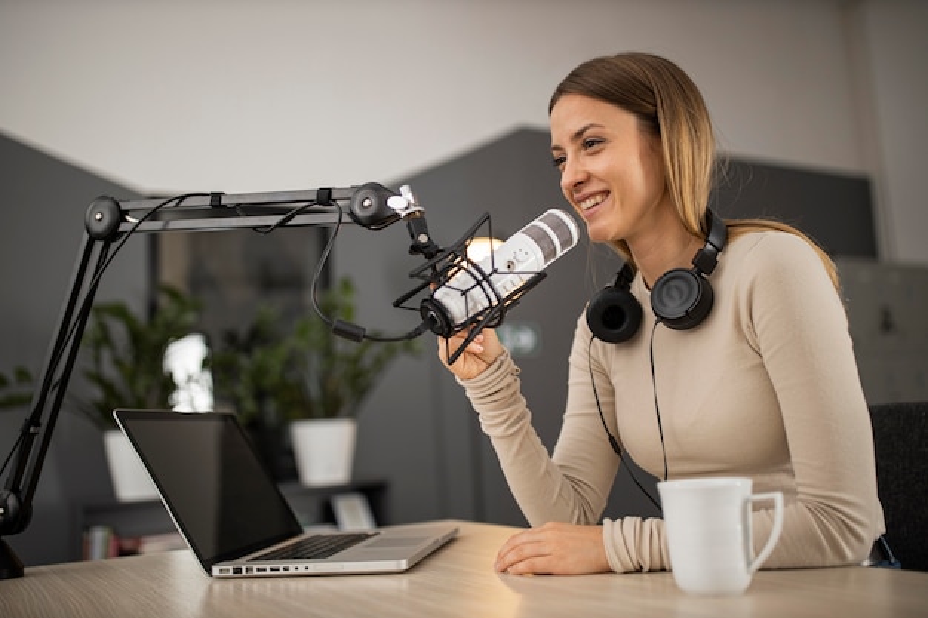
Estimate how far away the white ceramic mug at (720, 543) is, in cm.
77.2
